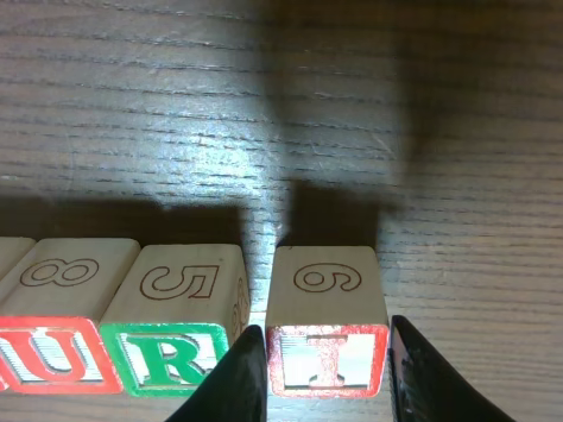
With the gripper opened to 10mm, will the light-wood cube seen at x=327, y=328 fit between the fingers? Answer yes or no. No.
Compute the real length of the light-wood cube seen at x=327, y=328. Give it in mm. 40mm.
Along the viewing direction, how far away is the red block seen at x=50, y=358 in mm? 95mm.
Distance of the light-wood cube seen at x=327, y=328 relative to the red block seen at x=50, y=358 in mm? 70mm.
